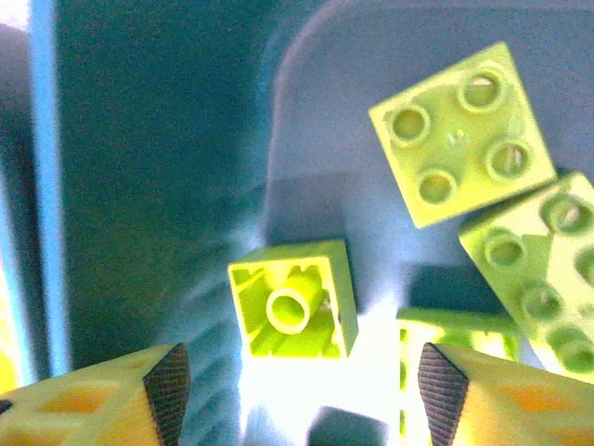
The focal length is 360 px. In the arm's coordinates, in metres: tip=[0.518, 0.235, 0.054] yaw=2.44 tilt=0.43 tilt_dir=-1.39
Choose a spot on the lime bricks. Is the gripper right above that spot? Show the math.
Lime bricks: at (292, 311)
Spot straight below the gripper: (323, 331)
Gap right in the picture ≈ -0.010 m
Gap up in the picture ≈ 0.004 m
Picture right, in the arm's axes = (cos(yaw), sin(yaw)) = (cos(2.44), sin(2.44)) = (-0.764, 0.645)
Picture up, in the arm's axes = (-sin(yaw), cos(yaw)) = (-0.645, -0.764)
Move = gap right × picture right + gap up × picture up = -0.010 × (-0.764, 0.645) + 0.004 × (-0.645, -0.764) = (0.005, -0.010) m
New position = tip + move = (0.518, 0.235) + (0.005, -0.010) = (0.523, 0.225) m
Length of the move = √(0.005² + (-0.010)²) = 0.011 m
Lined up (within 0.02 m)? 0.011 < 0.02, so yes
